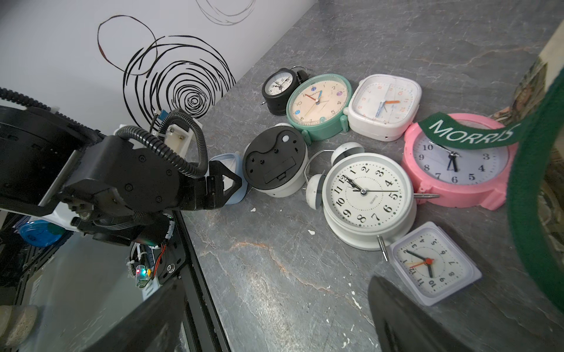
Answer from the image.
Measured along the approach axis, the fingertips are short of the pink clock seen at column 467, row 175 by 14.2 cm.
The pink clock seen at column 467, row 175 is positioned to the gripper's right.
